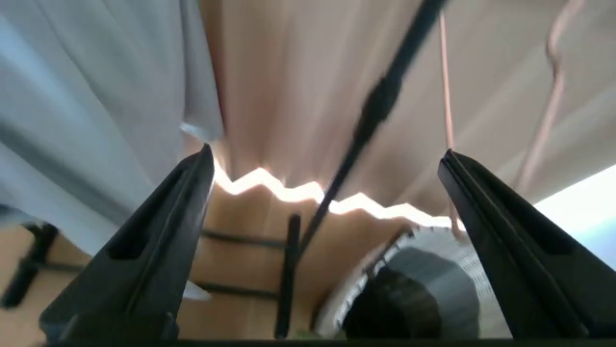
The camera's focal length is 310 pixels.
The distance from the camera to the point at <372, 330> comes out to 94.4 centimetres.
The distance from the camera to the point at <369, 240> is 109.7 centimetres.
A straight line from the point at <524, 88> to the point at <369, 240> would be 65.0 centimetres long.
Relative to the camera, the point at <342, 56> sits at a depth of 62.6 centimetres.
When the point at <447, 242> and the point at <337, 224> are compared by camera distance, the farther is the point at <337, 224>.
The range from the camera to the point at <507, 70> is 63.8 centimetres.
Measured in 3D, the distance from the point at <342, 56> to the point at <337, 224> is 62.7 centimetres.
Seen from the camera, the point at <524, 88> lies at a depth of 67.6 centimetres.
